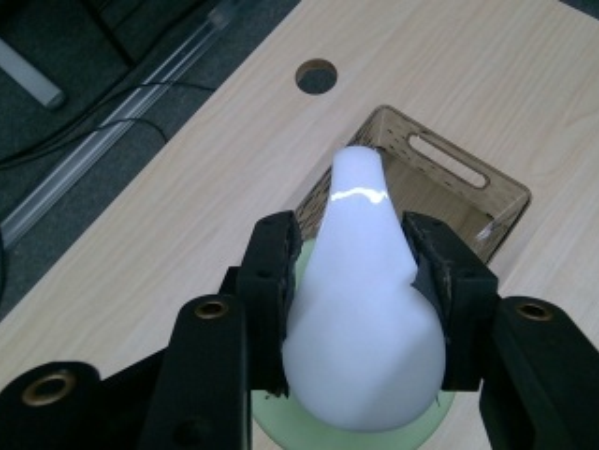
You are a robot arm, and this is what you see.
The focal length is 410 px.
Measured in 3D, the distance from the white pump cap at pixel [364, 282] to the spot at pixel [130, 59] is one hundred forty-two centimetres.
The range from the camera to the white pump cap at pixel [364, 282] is nine centimetres.
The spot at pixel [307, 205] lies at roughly thirty-six centimetres from the camera.
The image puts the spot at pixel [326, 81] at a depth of forty-eight centimetres.
